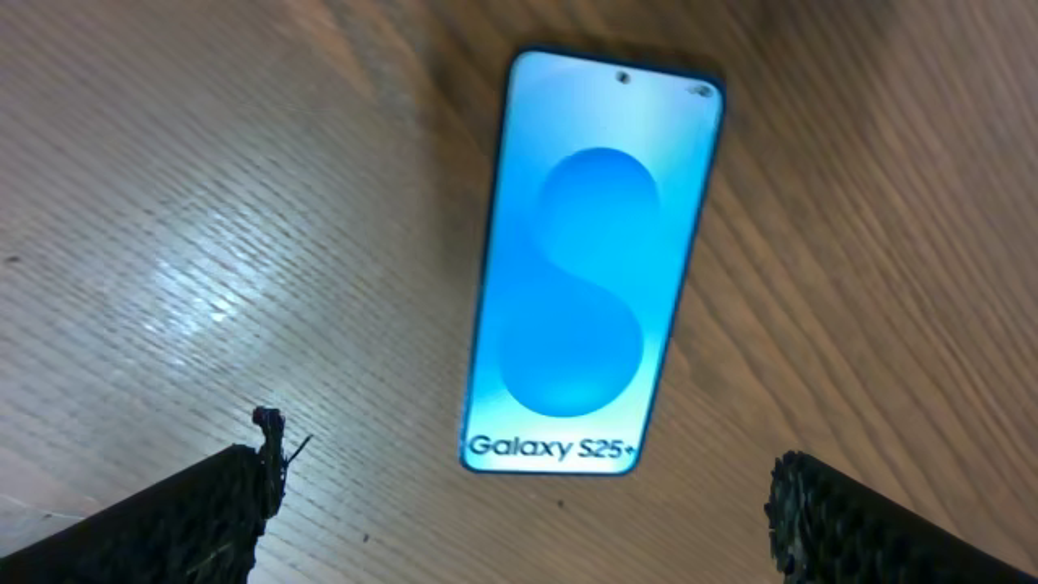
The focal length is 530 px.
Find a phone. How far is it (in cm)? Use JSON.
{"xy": [610, 128], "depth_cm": 17.4}
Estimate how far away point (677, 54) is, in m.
0.178
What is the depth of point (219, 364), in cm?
18.4
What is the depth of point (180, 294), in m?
0.174
